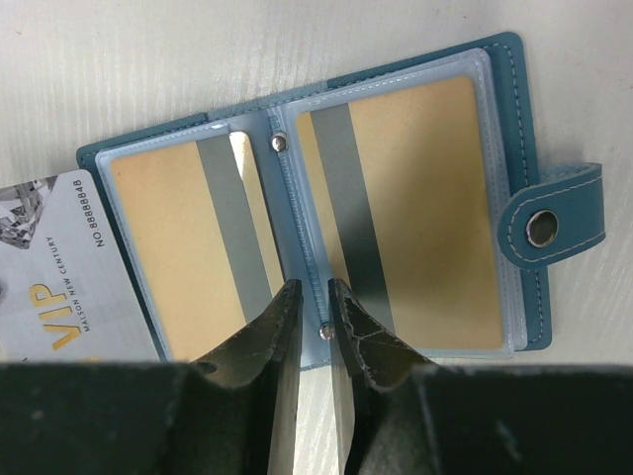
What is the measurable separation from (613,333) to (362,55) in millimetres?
123

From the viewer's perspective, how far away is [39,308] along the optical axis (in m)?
0.163

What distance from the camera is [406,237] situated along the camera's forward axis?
14.0cm

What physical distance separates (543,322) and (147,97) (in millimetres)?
159

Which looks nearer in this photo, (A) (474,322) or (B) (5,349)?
(A) (474,322)

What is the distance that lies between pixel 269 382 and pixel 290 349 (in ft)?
0.102

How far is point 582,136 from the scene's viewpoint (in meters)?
0.126

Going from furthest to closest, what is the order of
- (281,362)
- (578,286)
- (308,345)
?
(308,345)
(578,286)
(281,362)

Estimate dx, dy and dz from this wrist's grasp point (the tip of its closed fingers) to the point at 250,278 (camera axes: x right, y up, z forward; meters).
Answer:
(-0.022, 0.003, 0.003)

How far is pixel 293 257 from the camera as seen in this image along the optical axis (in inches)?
5.90

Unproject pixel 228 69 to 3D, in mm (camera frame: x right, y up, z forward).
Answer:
(-30, 57, 144)

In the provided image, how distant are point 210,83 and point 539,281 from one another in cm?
12.9

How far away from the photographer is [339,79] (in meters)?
0.137

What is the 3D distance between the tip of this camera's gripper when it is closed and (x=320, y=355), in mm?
32

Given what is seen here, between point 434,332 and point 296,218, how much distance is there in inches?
2.46

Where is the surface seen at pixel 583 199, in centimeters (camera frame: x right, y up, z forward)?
(7.2, 1.0, 11.5)

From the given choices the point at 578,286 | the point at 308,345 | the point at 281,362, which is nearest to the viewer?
the point at 281,362

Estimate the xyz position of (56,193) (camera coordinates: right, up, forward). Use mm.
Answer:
(-94, 16, 155)

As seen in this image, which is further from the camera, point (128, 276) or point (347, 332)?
point (128, 276)

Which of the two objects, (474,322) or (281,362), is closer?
(281,362)

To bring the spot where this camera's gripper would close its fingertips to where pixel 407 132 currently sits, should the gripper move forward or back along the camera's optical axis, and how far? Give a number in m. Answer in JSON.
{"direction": "back", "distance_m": 0.020}

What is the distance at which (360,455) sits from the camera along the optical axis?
6.2 cm

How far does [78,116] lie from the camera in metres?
0.163

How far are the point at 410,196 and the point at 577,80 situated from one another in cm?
5.7

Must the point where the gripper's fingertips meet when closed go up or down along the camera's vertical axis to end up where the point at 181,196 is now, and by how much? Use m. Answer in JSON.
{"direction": "up", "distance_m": 0.032}

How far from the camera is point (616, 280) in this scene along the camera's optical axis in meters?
0.136

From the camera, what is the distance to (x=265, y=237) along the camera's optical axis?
148 mm
